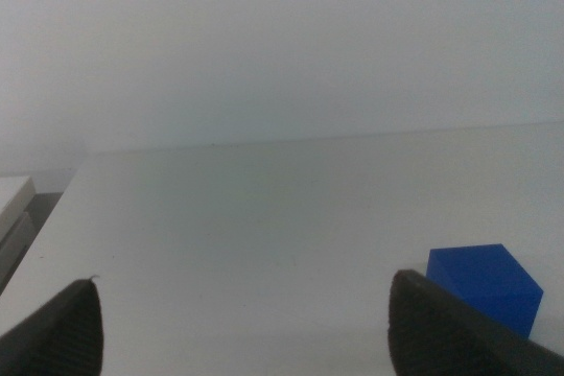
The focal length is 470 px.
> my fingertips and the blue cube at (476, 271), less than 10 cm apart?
no
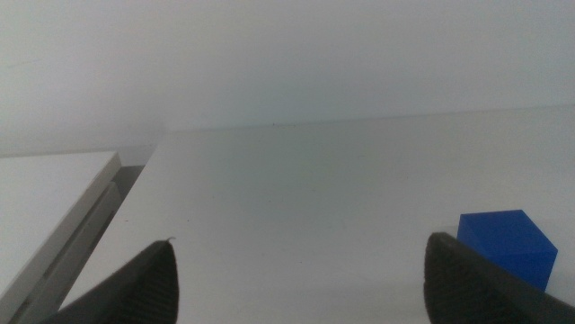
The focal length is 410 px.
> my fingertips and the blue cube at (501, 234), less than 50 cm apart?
yes
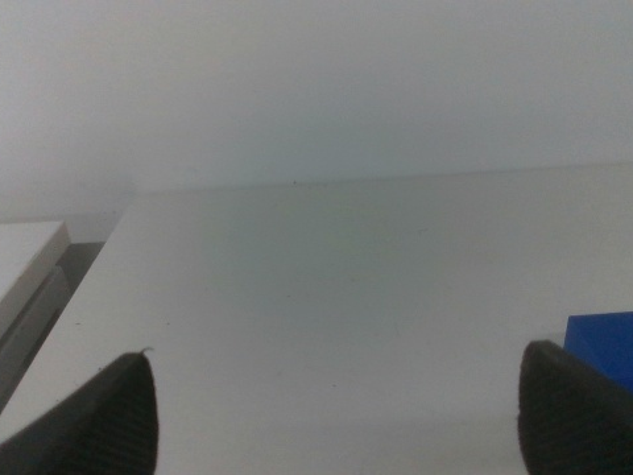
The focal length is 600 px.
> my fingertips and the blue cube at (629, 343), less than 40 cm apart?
yes
